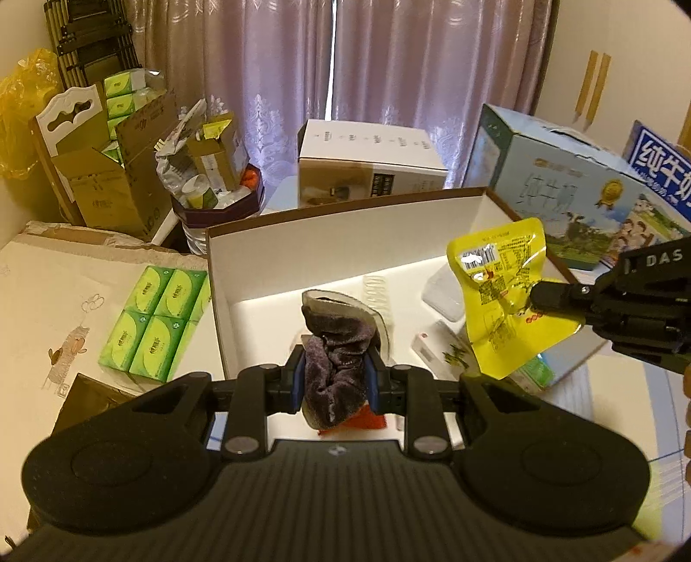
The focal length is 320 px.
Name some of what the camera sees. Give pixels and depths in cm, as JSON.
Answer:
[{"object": "yellow snack pouch", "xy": [503, 298], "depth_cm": 19.3}, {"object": "bunched dark purple cloth", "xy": [335, 372], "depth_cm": 13.2}]

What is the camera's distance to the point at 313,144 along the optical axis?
379 mm

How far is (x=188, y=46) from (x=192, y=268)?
3.725 ft

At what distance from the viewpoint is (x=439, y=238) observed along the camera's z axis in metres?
0.41

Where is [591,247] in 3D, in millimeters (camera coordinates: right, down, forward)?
(426, -44, 415)

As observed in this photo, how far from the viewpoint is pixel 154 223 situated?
0.92 meters

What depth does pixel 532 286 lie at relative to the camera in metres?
0.19

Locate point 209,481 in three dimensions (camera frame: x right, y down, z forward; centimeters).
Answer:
(-2.4, 3.9, 4.8)

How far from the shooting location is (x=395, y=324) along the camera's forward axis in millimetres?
365

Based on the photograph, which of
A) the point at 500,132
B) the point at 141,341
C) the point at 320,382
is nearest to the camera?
the point at 320,382

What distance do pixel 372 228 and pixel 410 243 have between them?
67 mm

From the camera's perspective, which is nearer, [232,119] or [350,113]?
[232,119]

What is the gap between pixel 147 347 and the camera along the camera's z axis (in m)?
0.50

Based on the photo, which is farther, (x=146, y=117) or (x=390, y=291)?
(x=146, y=117)

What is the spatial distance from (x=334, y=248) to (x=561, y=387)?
32.9cm

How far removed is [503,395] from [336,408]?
69 mm

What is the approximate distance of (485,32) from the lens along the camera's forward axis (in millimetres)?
861

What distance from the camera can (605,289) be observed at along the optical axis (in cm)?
11.9
